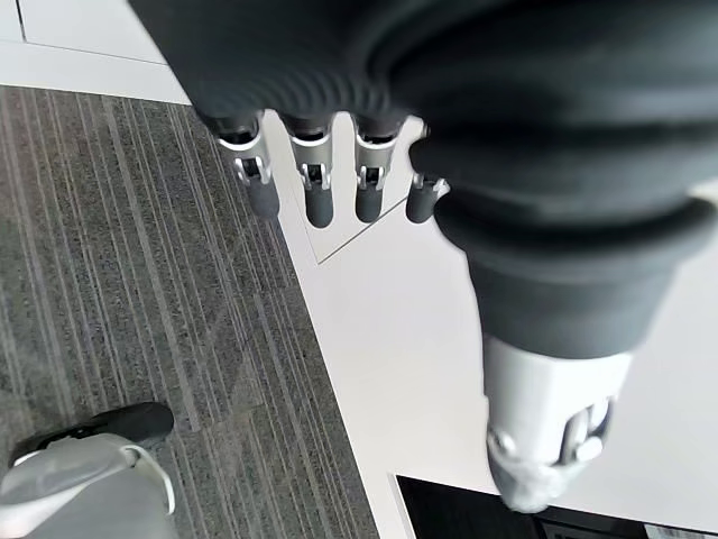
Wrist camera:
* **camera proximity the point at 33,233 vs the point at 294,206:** The point at 33,233.
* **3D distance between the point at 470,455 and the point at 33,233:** 0.710 m.
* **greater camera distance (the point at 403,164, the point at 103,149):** The point at 103,149.
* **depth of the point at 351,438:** 0.706 m.
